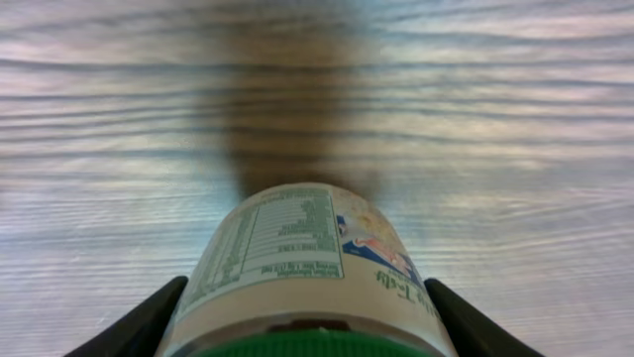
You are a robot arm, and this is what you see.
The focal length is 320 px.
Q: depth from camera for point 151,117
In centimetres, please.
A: 11.3
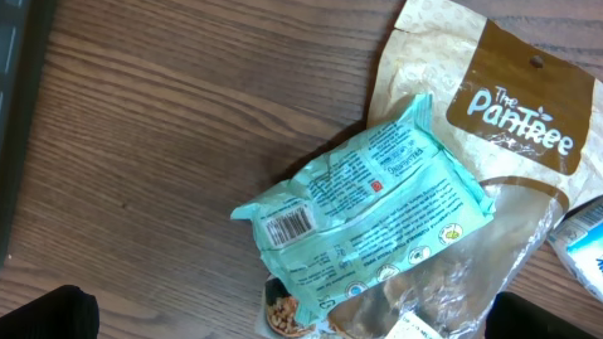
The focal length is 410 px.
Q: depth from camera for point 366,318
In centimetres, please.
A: 23.1
